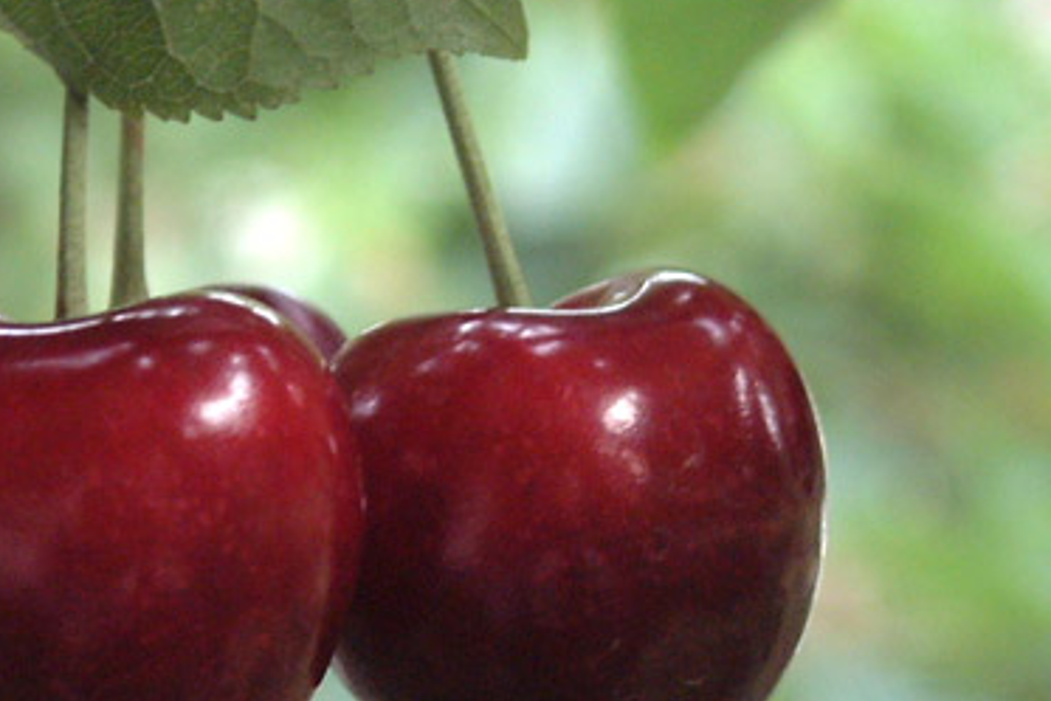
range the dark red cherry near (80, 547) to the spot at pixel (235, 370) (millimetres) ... 11
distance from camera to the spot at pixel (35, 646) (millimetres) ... 152
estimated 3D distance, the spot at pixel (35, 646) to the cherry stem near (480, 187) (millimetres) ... 37
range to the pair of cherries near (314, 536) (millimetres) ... 156
